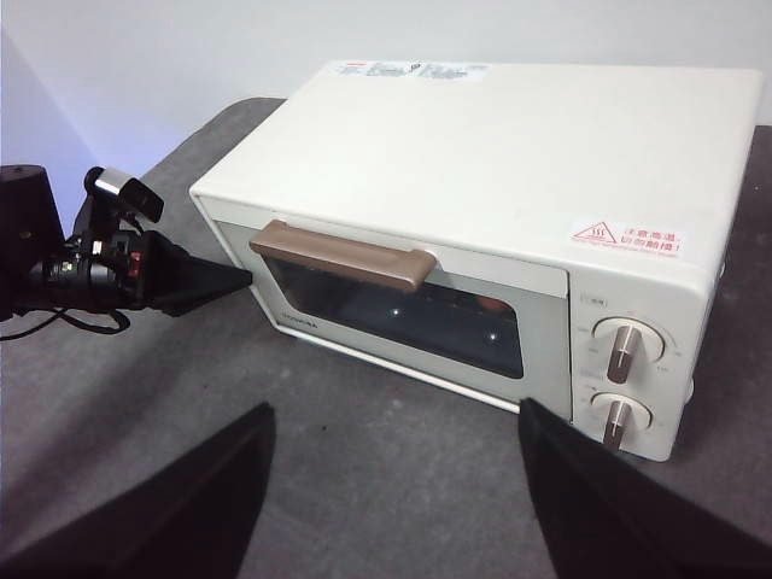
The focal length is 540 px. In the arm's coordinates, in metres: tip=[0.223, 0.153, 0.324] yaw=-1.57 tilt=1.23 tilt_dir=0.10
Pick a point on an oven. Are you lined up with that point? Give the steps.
Oven: at (483, 145)
Going straight down, the gripper lands: below the picture
Error right in the picture ≈ 0.038 m
Error up in the picture ≈ 0.269 m
Picture right, in the arm's axes = (cos(yaw), sin(yaw)) = (cos(-1.57), sin(-1.57)) = (0.001, -1.000)
Picture up, in the arm's axes = (-sin(yaw), cos(yaw)) = (1.000, 0.001)
Move = error right · picture right + error up · picture up = 0.038 · (0.001, -1.000) + 0.269 · (1.000, 0.001) = (0.269, -0.038) m
Target = tip + move = (0.223, 0.153) + (0.269, -0.038) = (0.492, 0.115) m
Distance to move = √(0.269² + (-0.038)²) = 0.272 m
Lined up (within 0.02 m)? 0.272 ≥ 0.02, so no
